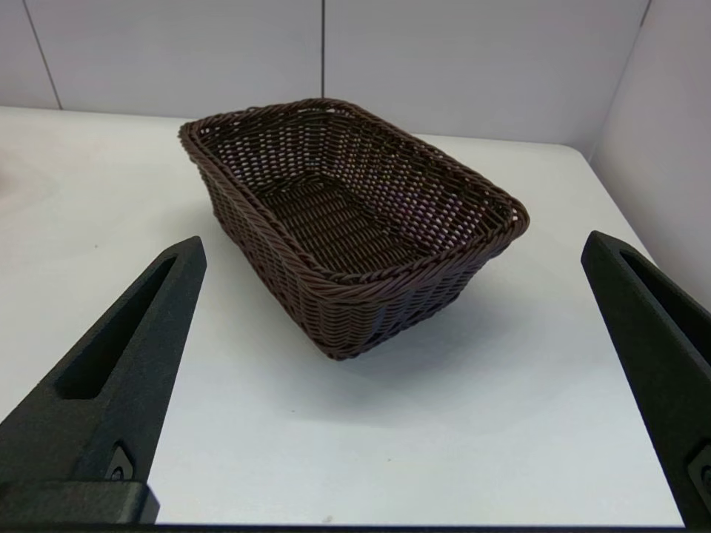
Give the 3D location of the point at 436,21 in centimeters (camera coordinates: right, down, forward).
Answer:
(10.3, -31.2, 61.0)

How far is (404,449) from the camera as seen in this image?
0.301 metres

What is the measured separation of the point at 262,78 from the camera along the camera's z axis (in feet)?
2.207

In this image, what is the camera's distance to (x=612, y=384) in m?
0.348

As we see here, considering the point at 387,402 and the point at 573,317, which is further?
the point at 573,317

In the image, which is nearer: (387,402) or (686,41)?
(387,402)

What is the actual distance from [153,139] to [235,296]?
361 millimetres

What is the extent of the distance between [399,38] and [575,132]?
0.285 meters

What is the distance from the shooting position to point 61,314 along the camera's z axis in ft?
1.255

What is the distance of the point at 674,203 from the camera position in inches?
20.21

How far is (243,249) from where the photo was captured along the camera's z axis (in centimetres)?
43.9

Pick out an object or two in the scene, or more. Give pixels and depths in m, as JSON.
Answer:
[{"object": "dark basket", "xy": [349, 215], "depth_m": 0.499}]

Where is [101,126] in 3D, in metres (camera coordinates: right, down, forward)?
(-0.367, -0.203, 0.682)

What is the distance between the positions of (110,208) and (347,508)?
0.408m

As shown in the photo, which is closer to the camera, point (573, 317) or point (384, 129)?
point (573, 317)

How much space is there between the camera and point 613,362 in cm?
36.7

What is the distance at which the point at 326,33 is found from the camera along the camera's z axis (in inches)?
24.75

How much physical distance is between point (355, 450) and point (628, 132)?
1.805 ft
